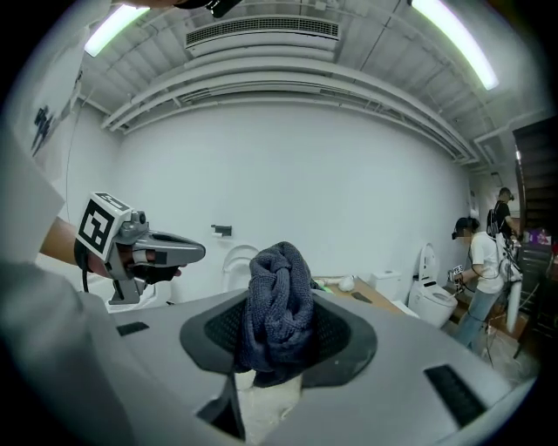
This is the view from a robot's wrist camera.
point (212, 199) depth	1.157 meters
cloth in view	Y
